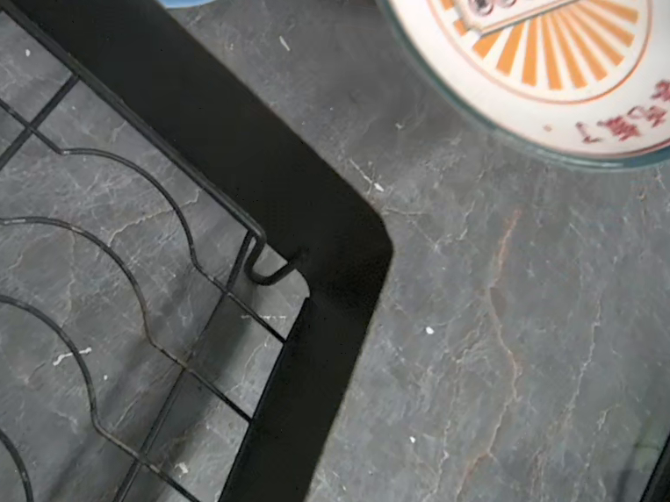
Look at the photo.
- the spot at pixel <140, 416>–the spot at pixel <579, 39> distance (centimetres): 26.0
- the spot at pixel <140, 416> distance from lens (centimetres): 20.3
- the spot at pixel <579, 39> distance from lens (centimetres): 31.9
- the spot at pixel <72, 397> depth (from camera) (centimetres): 18.9
